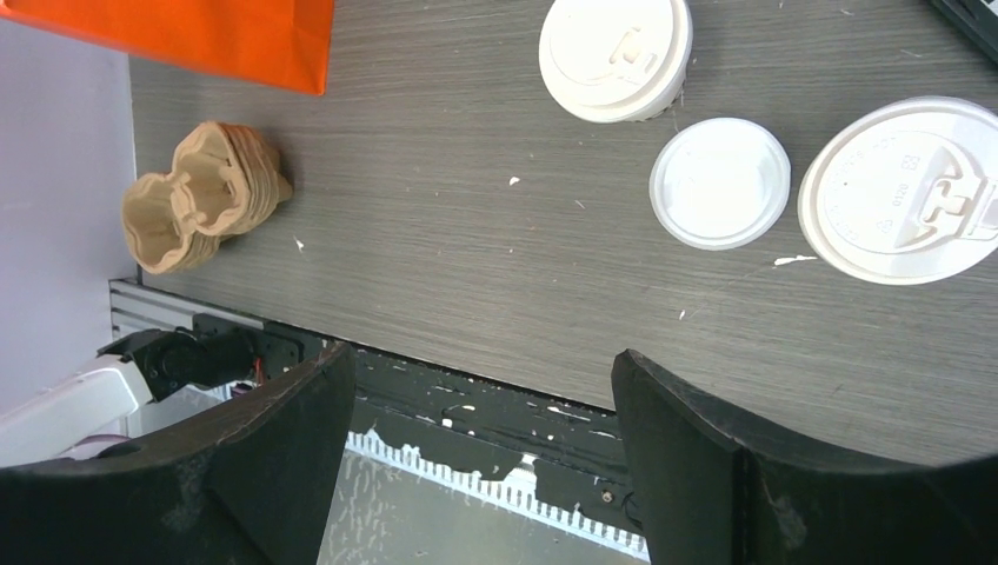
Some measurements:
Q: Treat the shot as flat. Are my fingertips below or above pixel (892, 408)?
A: The fingertips appear above pixel (892, 408) in the shot.
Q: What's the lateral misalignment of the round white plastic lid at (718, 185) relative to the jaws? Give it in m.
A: Maybe 0.163m right.
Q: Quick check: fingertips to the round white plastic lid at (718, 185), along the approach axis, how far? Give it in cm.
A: Still 20.3cm.
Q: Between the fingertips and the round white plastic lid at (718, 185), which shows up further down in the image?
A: In the image, the fingertips appear further down.
